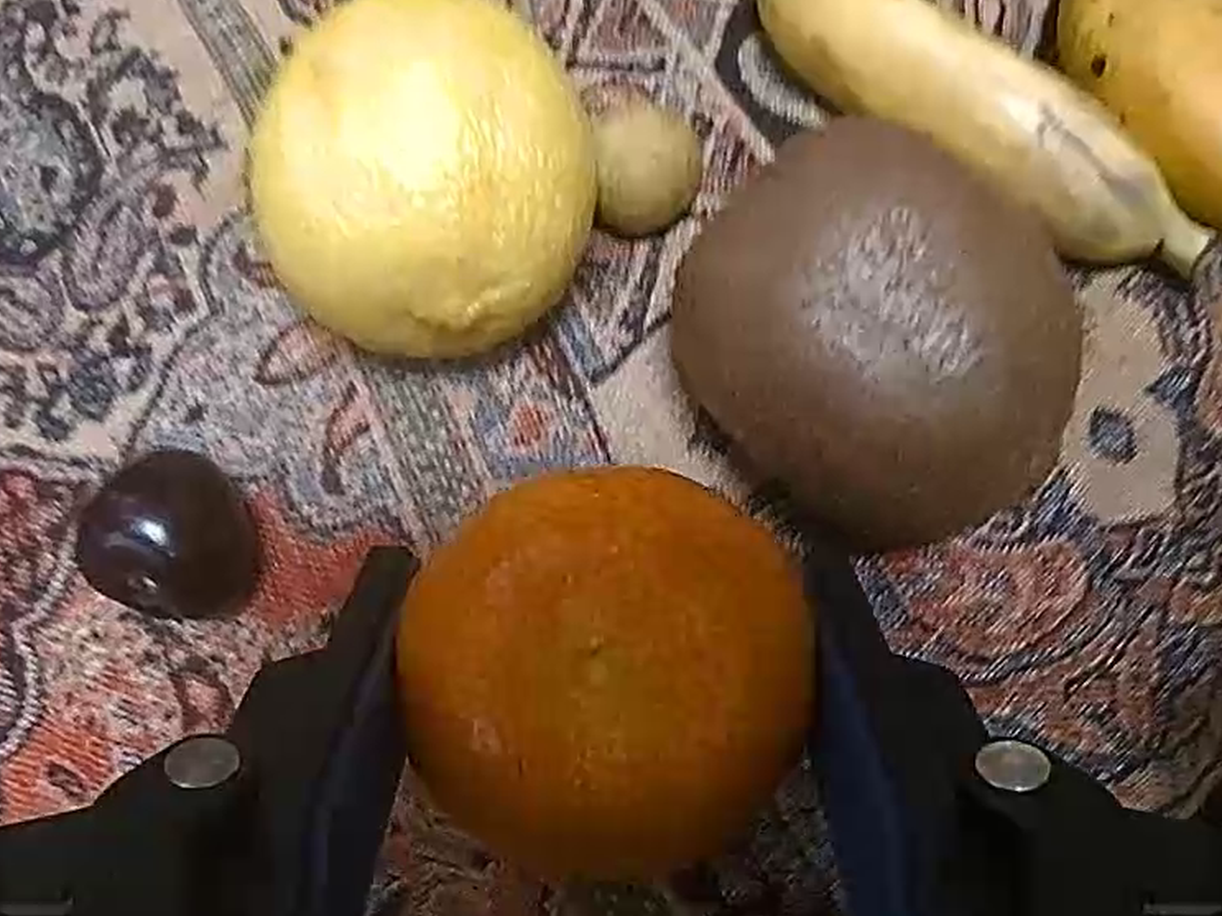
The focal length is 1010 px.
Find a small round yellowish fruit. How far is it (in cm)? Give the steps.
Position in the image: (647, 170)
Edge pixels: (644, 99), (653, 235)
Size in pixels = √((653 - 644)² + (235 - 99)²) = 136 px
Actual size ≈ 2.4 cm
Depth = focal length × actual size / size in pixels = 1010 × 2.4 / 136 = 17.8 cm
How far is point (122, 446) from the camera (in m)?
0.161
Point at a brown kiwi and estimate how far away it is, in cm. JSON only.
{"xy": [877, 329], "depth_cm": 13.0}
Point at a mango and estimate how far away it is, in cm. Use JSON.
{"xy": [1194, 91], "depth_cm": 16.6}
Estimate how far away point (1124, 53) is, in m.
0.175
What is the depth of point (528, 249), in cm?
14.2
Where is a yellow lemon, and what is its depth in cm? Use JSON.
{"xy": [421, 170], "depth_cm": 13.4}
